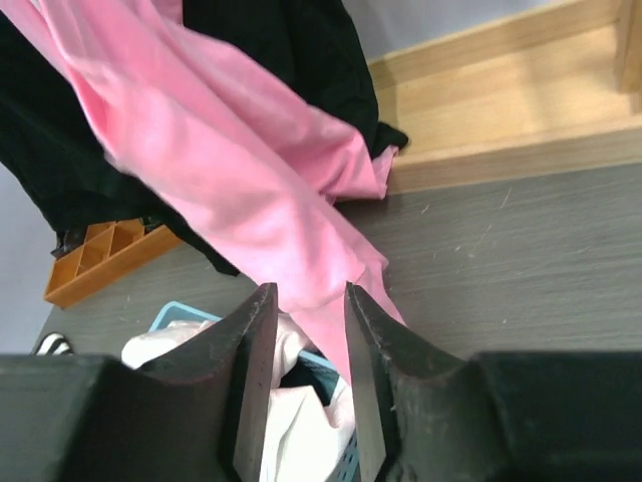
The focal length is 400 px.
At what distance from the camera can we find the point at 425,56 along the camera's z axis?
585 mm

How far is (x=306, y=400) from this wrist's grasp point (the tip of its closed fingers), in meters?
0.199

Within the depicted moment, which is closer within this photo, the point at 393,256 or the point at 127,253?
the point at 393,256

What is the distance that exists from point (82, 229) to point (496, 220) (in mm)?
760

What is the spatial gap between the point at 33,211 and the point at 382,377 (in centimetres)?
101.7

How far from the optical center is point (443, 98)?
1.857ft

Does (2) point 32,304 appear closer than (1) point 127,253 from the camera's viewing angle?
No

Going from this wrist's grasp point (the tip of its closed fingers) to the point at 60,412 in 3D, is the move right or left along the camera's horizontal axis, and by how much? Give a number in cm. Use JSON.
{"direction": "left", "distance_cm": 1.8}

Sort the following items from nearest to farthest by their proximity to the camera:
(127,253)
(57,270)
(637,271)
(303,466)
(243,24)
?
(303,466) → (637,271) → (243,24) → (127,253) → (57,270)

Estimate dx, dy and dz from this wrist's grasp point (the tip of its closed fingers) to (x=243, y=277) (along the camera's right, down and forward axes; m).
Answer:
(-0.105, 0.029, 0.432)

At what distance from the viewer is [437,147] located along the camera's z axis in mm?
523

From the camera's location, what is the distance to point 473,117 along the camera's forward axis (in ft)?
1.705

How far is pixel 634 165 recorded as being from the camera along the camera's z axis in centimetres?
39.5

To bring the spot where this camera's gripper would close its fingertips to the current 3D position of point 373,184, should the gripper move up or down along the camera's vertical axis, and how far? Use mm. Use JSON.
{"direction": "up", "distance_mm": 87}

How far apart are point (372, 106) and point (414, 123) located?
0.302 feet

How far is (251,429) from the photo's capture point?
0.083 m

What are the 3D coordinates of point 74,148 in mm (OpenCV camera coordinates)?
(-234, -95, 379)

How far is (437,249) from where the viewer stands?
45.2 cm

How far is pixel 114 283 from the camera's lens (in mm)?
738

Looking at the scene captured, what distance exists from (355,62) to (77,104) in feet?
1.080

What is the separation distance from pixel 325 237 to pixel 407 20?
1.645 feet

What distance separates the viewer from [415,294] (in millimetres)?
436

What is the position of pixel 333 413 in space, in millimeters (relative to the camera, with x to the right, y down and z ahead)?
(14, 132, 309)

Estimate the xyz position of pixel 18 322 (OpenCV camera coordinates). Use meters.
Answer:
(-0.598, 0.155, 0.784)

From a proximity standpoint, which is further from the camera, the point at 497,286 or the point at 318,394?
the point at 497,286

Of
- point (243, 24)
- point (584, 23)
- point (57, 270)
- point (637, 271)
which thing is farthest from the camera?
point (57, 270)

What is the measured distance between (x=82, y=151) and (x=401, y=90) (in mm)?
459
